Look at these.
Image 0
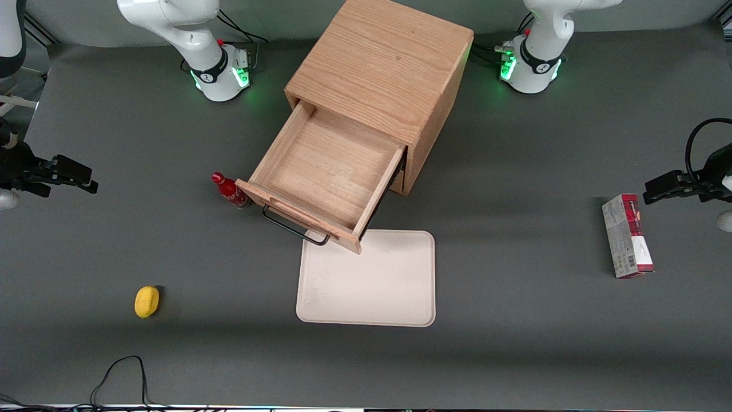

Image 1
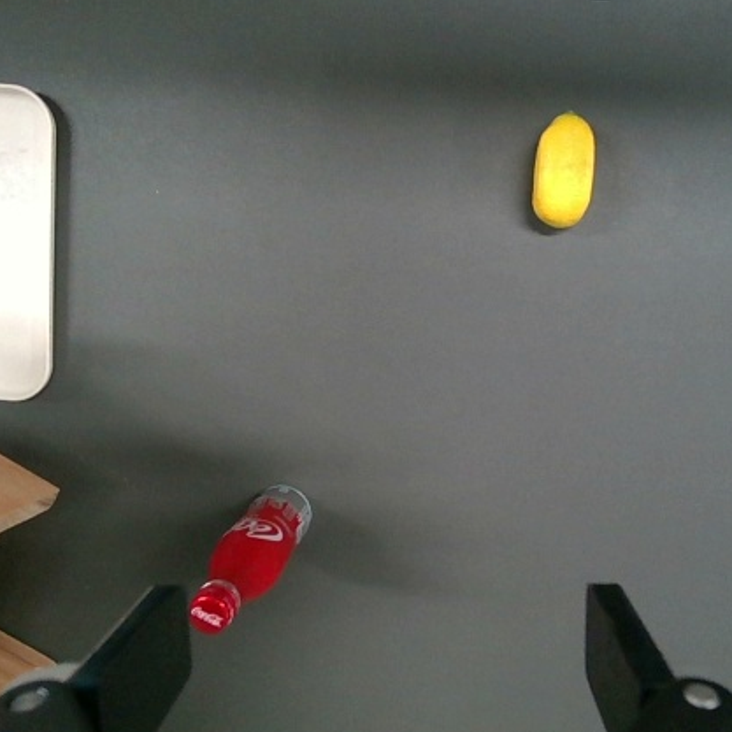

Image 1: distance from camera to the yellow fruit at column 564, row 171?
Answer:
51.8 centimetres
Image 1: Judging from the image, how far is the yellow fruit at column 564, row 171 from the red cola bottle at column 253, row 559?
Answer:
37.0 centimetres
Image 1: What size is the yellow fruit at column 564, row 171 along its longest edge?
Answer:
9.2 centimetres
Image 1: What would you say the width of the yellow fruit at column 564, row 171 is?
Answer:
4.6 centimetres
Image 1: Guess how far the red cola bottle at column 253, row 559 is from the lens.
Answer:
48.5 centimetres
